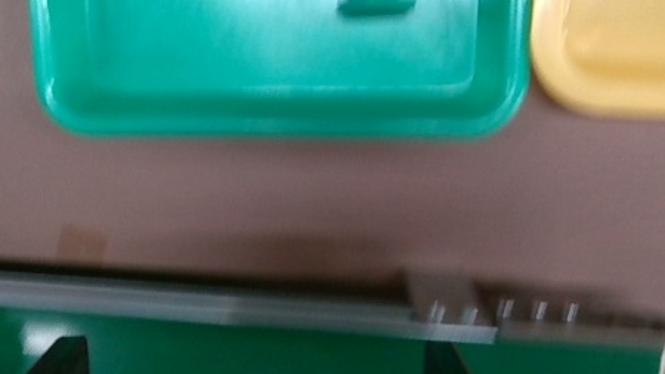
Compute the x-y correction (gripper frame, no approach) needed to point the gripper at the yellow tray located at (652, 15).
The gripper should go 7 inches to the right and 4 inches up.
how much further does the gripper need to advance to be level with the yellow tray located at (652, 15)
About 5 inches along the axis.
